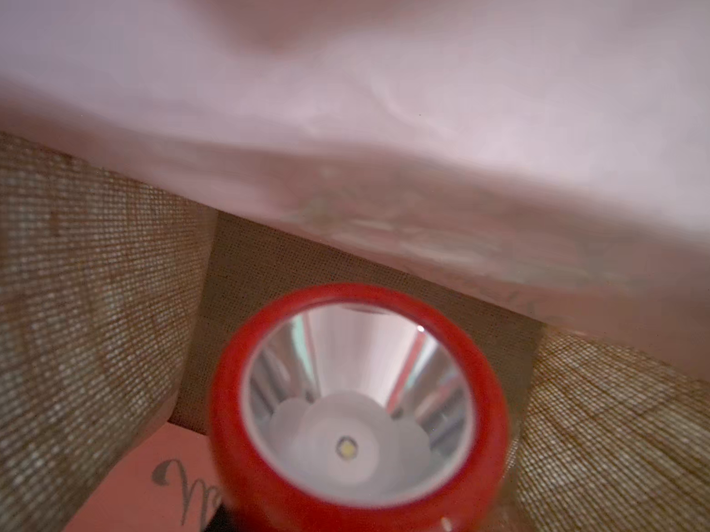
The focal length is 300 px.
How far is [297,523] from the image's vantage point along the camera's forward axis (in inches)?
2.45

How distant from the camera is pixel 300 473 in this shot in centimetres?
7.4

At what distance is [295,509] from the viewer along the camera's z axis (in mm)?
66

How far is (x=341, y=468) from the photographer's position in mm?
81

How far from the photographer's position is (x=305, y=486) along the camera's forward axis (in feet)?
0.233

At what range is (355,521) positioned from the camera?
0.200ft

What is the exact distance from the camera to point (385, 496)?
0.071m

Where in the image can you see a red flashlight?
(358,410)
